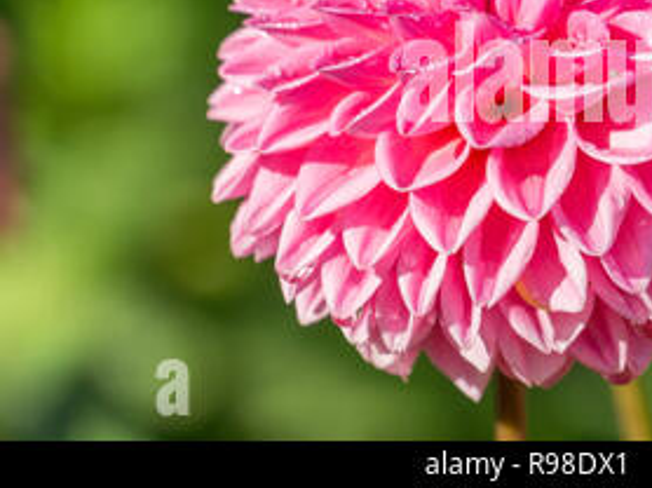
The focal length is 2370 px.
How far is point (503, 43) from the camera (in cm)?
38.2
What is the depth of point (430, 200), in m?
0.38
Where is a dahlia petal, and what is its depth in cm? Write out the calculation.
Location: (498, 256)
Edges: (474, 301), (514, 221)
Span in pixels = √((514 − 474)² + (301 − 221)²) = 89 px
Actual span ≈ 1.4 cm
Distance from the camera = focal length × actual span / span in pixels = 2370 × 1.4 / 89 = 37.3 cm
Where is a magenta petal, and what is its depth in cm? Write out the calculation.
Location: (533, 172)
Edges: (500, 205), (571, 134)
Span in pixels = √((571 − 500)² + (205 − 134)²) = 100 px
Actual span ≈ 1.6 cm
Distance from the camera = focal length × actual span / span in pixels = 2370 × 1.6 / 100 = 37.9 cm
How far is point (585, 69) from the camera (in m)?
0.38
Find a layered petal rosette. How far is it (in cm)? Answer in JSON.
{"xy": [512, 123], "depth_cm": 38.3}
